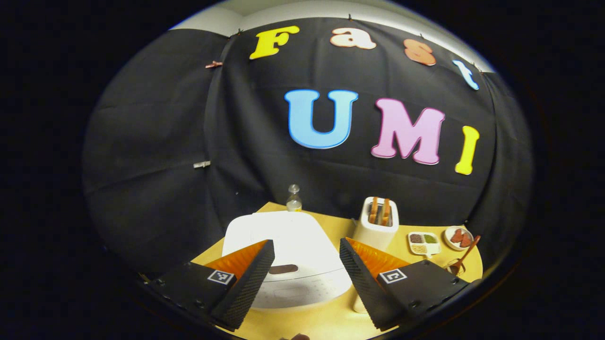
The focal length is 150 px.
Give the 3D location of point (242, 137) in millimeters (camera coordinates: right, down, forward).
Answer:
(-317, -211, 721)

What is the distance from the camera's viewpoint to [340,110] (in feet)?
1.923

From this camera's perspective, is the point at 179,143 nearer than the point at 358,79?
No

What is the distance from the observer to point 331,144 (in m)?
0.639

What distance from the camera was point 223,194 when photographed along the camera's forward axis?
2.683 feet

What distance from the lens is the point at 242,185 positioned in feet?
2.642

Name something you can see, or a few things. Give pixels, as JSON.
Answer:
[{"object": "shut rice cooker", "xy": [288, 255]}]

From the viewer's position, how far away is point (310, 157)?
2.246 feet

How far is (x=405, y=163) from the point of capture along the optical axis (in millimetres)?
556

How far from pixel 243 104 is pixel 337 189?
67.9cm

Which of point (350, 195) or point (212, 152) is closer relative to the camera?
point (350, 195)

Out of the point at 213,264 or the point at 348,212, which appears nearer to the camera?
the point at 213,264

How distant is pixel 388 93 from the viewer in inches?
19.25

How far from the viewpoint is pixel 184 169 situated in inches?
24.99

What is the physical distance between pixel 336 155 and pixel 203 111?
80.0 centimetres

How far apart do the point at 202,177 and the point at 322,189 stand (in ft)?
2.262

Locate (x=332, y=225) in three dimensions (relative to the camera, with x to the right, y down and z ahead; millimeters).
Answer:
(128, 259, 617)

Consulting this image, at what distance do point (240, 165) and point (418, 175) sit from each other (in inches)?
35.35
